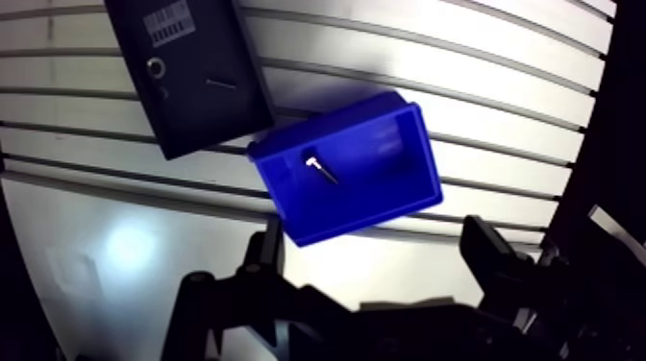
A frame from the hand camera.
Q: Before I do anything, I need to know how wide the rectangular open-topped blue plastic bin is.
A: Roughly 11.6 centimetres.
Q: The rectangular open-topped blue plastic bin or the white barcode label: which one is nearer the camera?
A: The white barcode label.
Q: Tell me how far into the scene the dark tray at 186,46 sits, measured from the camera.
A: Roughly 34.1 centimetres.
